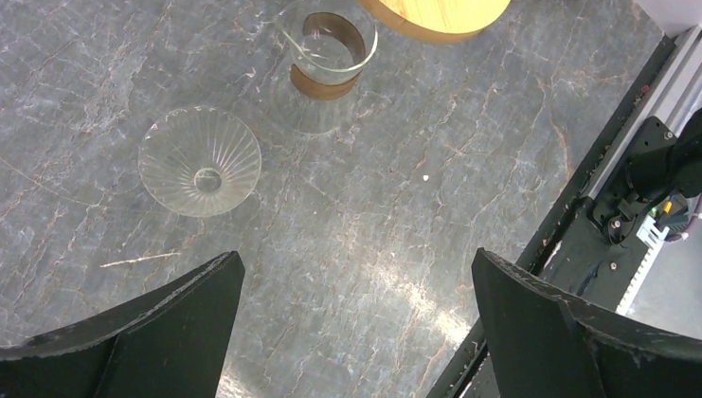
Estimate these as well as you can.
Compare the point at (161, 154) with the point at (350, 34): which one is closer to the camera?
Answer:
The point at (350, 34).
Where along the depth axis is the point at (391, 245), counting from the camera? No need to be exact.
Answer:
Approximately 45 cm.
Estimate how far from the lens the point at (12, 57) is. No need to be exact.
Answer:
Approximately 40 cm.
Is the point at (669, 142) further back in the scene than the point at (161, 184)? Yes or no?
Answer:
Yes.
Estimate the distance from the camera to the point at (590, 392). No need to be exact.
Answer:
Approximately 7 cm.
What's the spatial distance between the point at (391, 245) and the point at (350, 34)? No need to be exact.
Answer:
Approximately 22 cm.
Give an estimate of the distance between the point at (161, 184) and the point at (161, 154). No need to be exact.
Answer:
Approximately 3 cm.
